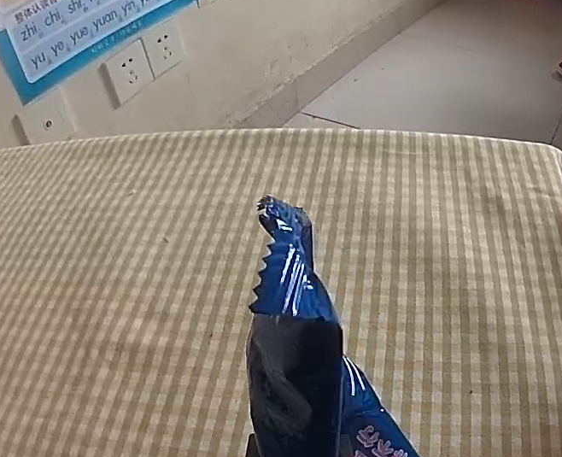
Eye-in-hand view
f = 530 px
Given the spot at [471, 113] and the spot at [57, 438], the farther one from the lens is the spot at [471, 113].
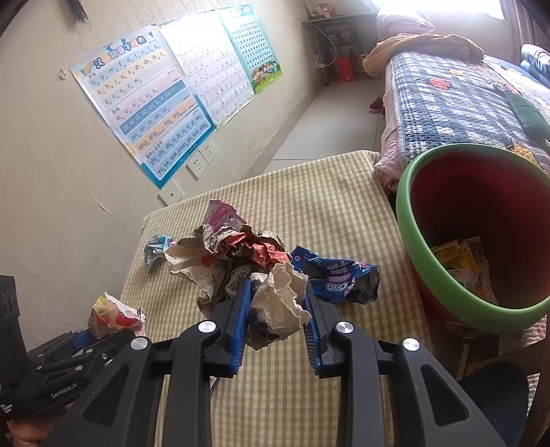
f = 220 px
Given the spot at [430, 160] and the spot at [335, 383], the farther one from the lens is the spot at [430, 160].
